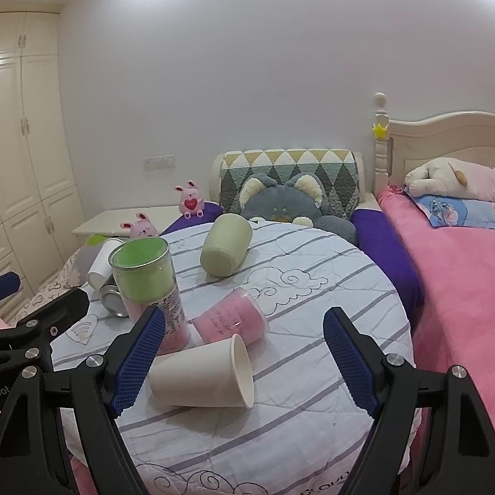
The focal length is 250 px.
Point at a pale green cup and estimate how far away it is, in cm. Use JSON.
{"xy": [226, 245], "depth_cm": 39.8}
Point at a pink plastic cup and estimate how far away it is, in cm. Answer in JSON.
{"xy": [231, 318], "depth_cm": 25.6}
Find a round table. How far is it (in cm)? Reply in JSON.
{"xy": [329, 300], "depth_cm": 33.0}
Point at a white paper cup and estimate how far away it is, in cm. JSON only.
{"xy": [203, 373], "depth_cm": 18.4}
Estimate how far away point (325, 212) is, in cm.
100.1
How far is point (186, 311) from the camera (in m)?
0.34
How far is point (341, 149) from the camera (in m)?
1.13
